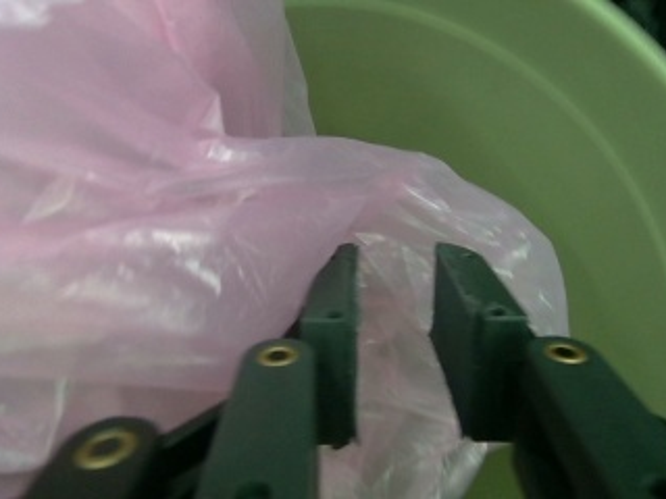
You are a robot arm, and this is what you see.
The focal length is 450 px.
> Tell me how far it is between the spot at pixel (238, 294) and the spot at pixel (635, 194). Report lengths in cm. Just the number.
14.9
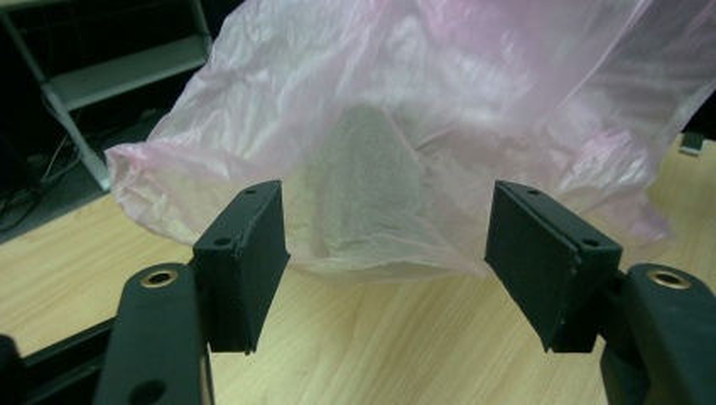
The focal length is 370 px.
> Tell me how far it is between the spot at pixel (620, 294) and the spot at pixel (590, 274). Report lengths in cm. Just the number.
0.6
